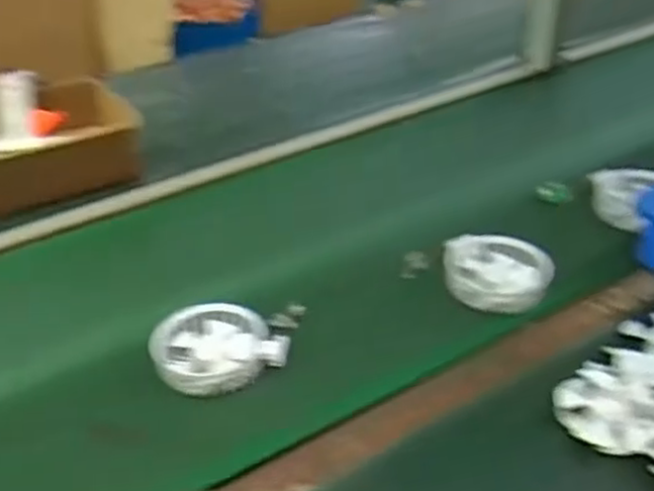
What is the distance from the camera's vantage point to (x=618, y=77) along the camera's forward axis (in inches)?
46.66

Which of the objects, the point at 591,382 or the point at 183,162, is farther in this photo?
the point at 183,162

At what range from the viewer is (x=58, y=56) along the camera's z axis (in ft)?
8.889

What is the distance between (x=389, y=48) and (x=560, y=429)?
866mm

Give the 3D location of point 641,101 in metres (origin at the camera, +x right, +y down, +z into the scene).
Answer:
(0.471, -0.216, 1.115)

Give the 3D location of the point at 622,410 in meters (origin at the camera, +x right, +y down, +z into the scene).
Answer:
(0.219, 0.122, 0.552)

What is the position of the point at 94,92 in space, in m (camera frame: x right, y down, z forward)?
(-0.305, -0.200, 0.961)

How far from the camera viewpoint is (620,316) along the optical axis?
0.677 meters

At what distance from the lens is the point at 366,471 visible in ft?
1.779

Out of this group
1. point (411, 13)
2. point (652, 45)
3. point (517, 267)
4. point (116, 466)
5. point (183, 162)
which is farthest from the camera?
point (411, 13)

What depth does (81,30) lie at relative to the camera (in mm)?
2717

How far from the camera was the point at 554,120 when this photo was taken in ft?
3.863

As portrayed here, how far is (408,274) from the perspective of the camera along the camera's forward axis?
2.347 feet

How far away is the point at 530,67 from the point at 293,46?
0.387 metres

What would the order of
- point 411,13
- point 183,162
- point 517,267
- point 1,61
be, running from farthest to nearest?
point 1,61 → point 411,13 → point 183,162 → point 517,267

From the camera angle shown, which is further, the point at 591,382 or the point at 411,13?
the point at 411,13

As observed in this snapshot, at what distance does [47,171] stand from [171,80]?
39.2cm

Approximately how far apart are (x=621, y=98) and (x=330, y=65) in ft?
1.521

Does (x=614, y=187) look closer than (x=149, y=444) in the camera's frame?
No

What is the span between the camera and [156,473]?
577 mm

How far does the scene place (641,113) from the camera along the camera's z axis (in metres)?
1.092

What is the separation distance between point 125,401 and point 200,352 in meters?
0.073

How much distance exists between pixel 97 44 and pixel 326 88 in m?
1.798
